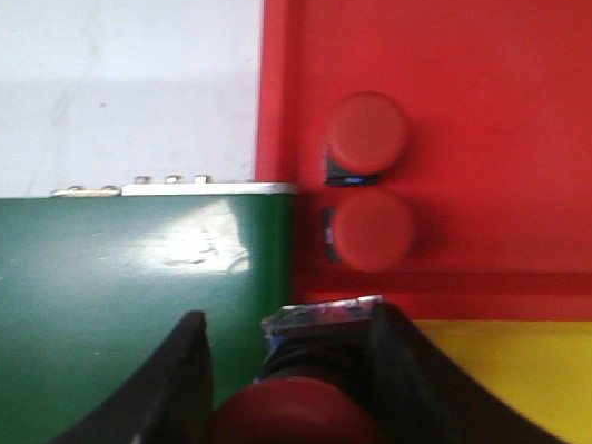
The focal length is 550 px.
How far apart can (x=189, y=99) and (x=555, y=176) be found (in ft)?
0.71

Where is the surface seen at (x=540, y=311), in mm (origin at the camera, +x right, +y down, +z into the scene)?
(124, 45, 286)

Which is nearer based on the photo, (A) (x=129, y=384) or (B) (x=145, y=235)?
(A) (x=129, y=384)

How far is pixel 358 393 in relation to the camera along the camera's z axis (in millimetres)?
109

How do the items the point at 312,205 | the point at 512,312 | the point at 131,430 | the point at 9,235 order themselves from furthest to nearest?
the point at 312,205, the point at 512,312, the point at 9,235, the point at 131,430

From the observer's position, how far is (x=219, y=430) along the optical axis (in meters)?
0.09

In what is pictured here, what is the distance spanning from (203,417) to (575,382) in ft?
0.93

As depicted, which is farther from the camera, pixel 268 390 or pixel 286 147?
pixel 286 147

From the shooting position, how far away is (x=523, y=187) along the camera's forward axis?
319 mm

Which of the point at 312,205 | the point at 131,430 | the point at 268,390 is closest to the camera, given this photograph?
the point at 131,430

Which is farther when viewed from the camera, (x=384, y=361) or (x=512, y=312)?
(x=512, y=312)

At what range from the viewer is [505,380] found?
1.034ft

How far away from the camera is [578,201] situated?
1.046 feet

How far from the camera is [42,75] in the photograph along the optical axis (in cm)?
32.2

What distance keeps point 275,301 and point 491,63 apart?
193 mm

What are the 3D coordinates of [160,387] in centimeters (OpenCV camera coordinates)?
(-2.0, 2.5, 8.3)

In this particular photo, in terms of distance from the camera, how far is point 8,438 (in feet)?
0.81

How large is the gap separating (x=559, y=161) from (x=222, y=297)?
21.0cm

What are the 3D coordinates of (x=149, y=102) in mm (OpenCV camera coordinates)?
(-87, -70, 321)

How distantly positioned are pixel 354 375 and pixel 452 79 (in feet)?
0.83

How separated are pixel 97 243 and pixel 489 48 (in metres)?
0.24

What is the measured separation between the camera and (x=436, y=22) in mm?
323

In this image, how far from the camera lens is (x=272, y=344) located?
13.7 cm
